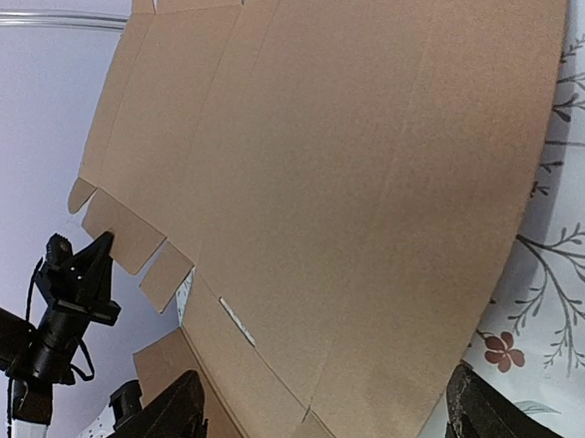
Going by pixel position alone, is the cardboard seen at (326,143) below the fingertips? no
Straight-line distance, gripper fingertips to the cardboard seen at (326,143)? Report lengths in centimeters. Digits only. 12.8
